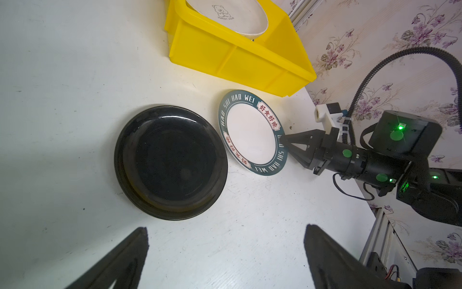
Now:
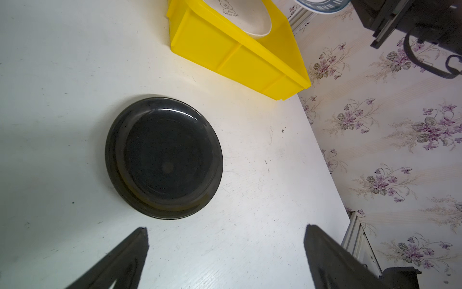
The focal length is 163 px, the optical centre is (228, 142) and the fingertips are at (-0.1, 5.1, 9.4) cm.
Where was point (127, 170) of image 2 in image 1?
[135, 176]
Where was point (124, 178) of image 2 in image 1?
[132, 184]
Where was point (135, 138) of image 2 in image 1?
[141, 146]
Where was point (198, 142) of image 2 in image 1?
[202, 145]
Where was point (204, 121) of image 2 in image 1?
[206, 124]
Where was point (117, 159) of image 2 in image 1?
[125, 167]
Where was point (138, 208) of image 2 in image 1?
[146, 210]
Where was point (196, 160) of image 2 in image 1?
[200, 163]
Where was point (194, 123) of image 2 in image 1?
[197, 127]
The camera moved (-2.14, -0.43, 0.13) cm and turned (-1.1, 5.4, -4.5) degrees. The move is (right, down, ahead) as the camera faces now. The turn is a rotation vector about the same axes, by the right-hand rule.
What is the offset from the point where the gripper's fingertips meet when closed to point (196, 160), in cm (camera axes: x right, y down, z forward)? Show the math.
Match in image 1: (200, 163)
Lens distortion: small
With the camera's turn undone = (200, 163) rotated by (1.1, -5.4, 4.5) degrees = (182, 157)
Disparity in x = 182 - 196 = -14 px
Pixels from centre = 182 - 228 = -46 px
Depth = (focal length * move right - pixels from centre * move ahead) / disparity = (163 * (-2.14) - (-46) * 0.13) / (-14) = (-348.82 - (-5.98)) / (-14) = -342.84 / (-14) = 24.5 cm
Right of the camera = (x - centre x) * depth / focal length = (196 - 228) * 24.5 / 163 = -4.8 cm
Down from the camera = (y - centre y) * depth / focal length = (160 - 142) * 24.5 / 163 = 2.7 cm
Offset = (right, down, depth) - fingertips = (-4.8, 2.7, 24.5) - (-0.1, 5.1, 9.4) = (-4.7, -2.4, 15.1) cm
Would the fingertips close on that exact spot? no
